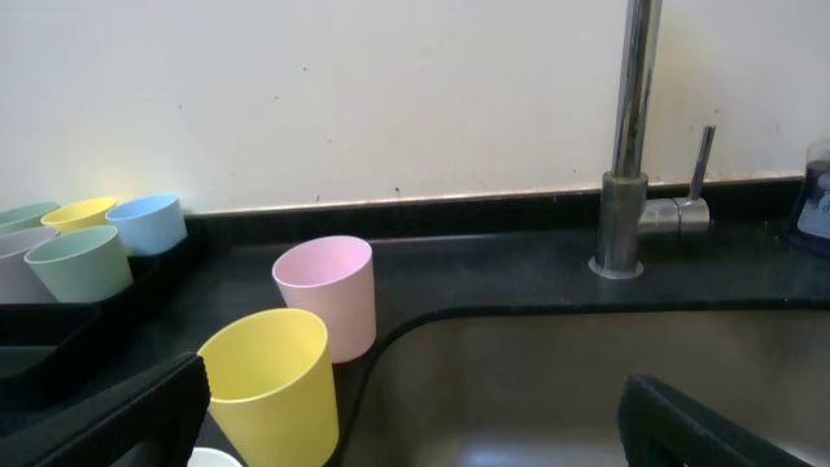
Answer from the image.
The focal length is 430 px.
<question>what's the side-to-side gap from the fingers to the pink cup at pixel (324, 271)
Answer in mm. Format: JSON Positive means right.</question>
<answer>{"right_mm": -78}</answer>
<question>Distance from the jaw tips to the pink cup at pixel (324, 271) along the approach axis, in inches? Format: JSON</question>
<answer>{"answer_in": 8.8}</answer>
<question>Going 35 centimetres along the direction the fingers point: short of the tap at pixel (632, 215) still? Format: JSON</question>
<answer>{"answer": false}</answer>
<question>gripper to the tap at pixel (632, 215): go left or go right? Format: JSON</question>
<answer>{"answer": "right"}</answer>
